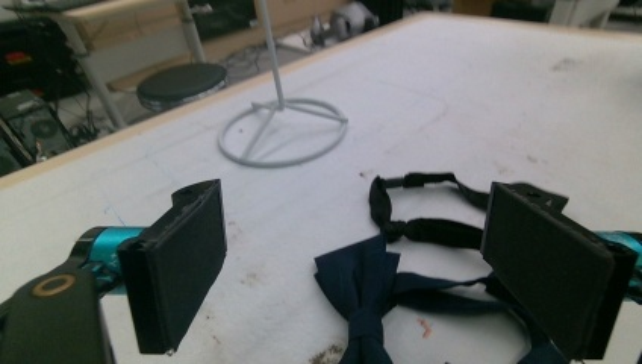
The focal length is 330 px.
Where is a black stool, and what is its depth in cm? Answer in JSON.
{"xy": [185, 82], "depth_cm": 110.8}
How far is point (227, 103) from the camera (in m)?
0.42
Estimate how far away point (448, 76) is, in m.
0.43
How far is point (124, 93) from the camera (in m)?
2.20
